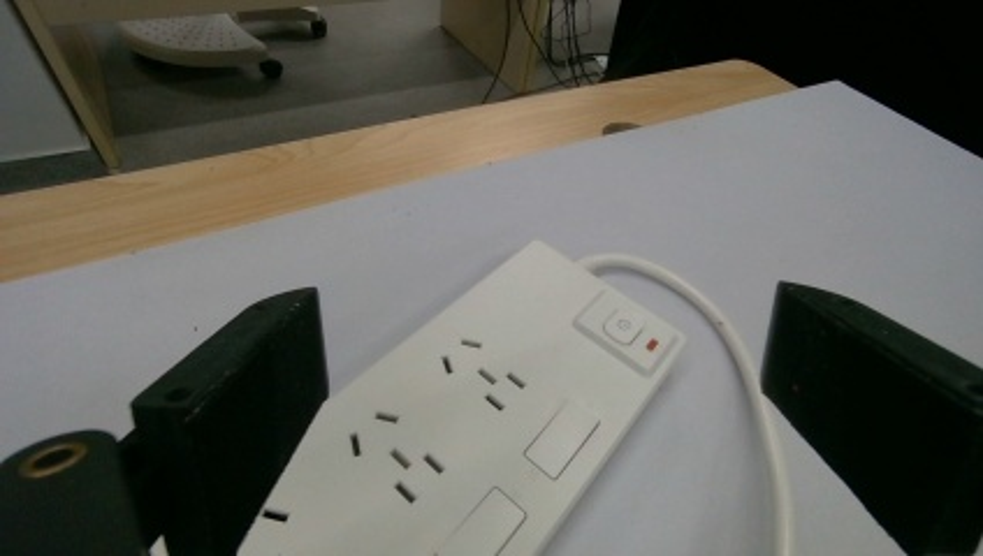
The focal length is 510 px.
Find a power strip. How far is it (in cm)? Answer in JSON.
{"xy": [453, 455], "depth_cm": 16.8}
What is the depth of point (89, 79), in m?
1.232
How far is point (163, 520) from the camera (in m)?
0.061
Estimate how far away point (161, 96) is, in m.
1.431
